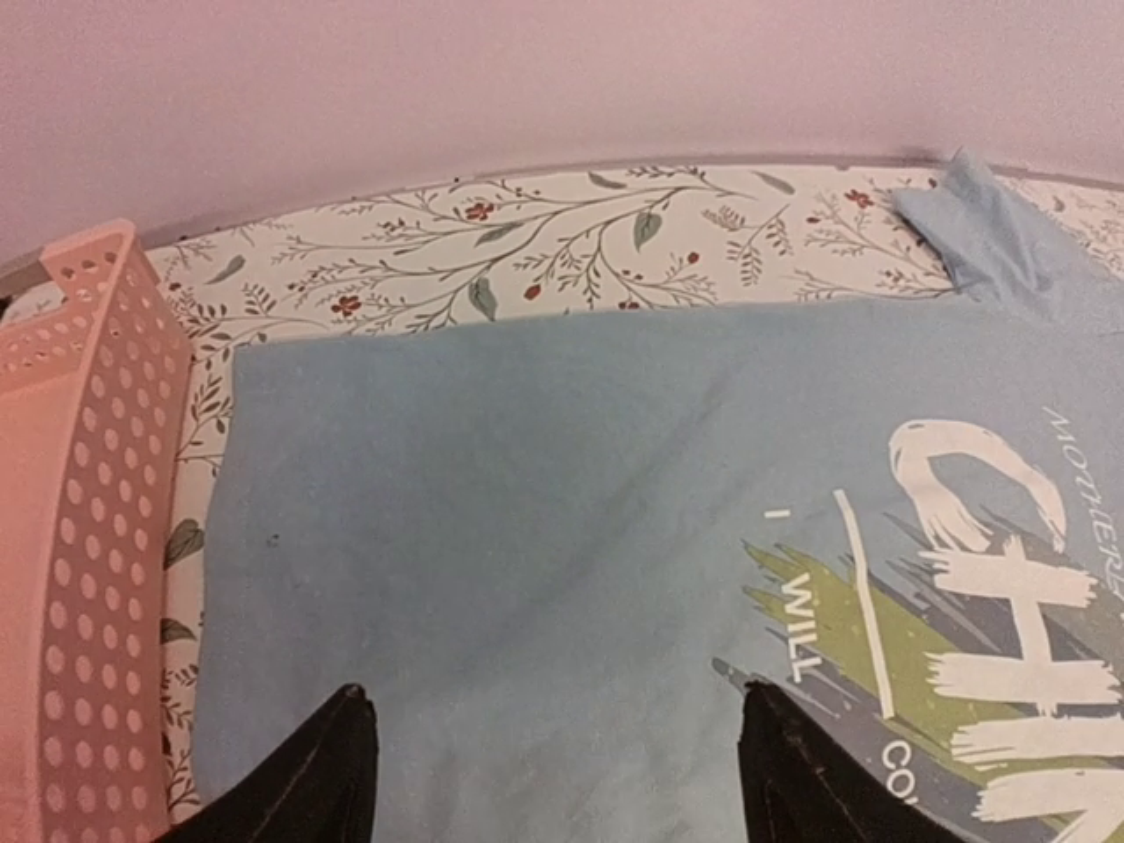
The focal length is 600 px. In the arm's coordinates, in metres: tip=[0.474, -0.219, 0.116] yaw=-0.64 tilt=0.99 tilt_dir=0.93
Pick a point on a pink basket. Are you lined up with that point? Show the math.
Pink basket: at (92, 369)
Where the gripper would land, going straight down: (559, 728)
Offset right in the picture: about -0.178 m
Offset up in the picture: about 0.103 m
Picture right, in the arm's axes = (cos(yaw), sin(yaw)) = (cos(-0.64), sin(-0.64)) = (0.802, -0.597)
Picture up, in the arm's axes = (-sin(yaw), cos(yaw)) = (0.597, 0.802)
Move = offset right * picture right + offset up * picture up = -0.178 * (0.802, -0.597) + 0.103 * (0.597, 0.802) = (-0.081, 0.189) m
New position = tip + move = (0.474, -0.219) + (-0.081, 0.189) = (0.393, -0.030) m
Distance to move = sqrt((-0.081)^2 + 0.189^2) = 0.206 m
Lined up (within 0.02 m)? 0.206 >= 0.02, so no
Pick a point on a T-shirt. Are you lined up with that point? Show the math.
T-shirt: at (548, 531)
Where the gripper would land, going straight down: (559, 728)
Offset right in the picture: about -0.005 m
Offset up in the picture: about 0.075 m
Picture right, in the arm's axes = (cos(yaw), sin(yaw)) = (cos(-0.64), sin(-0.64)) = (0.802, -0.597)
Picture up, in the arm's axes = (-sin(yaw), cos(yaw)) = (0.597, 0.802)
Move = offset right * picture right + offset up * picture up = -0.005 * (0.802, -0.597) + 0.075 * (0.597, 0.802) = (0.041, 0.063) m
New position = tip + move = (0.474, -0.219) + (0.041, 0.063) = (0.515, -0.156) m
Distance to move = sqrt(0.041^2 + 0.063^2) = 0.075 m
Lined up (within 0.02 m)? 0.075 >= 0.02, so no
